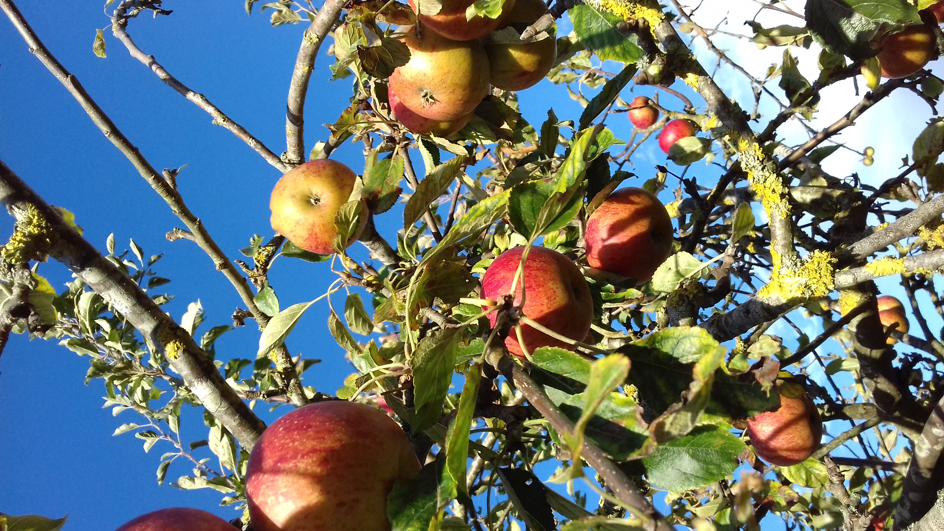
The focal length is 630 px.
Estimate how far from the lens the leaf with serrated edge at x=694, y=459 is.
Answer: About 13.4 in.
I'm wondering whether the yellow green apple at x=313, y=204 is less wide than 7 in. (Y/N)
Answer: Y
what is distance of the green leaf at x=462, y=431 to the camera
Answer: The green leaf at x=462, y=431 sits about 12.7 in away.
